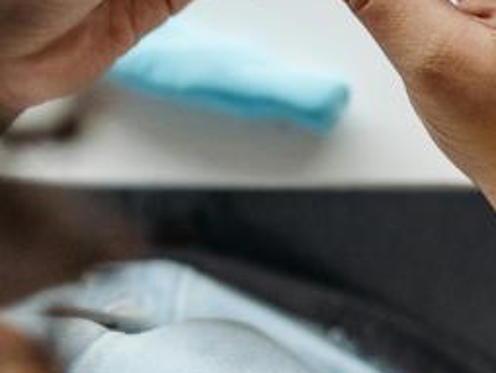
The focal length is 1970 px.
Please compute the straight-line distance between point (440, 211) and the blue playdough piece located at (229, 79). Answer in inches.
Roughly 4.8 inches in a straight line.
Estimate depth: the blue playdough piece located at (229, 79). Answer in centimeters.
64.8 centimeters from the camera.
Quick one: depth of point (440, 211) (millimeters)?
Maybe 734 millimeters.
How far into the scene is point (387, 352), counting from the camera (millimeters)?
682 millimeters from the camera.
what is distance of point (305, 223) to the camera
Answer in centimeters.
About 74.2 centimeters from the camera.
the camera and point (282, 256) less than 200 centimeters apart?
Yes.
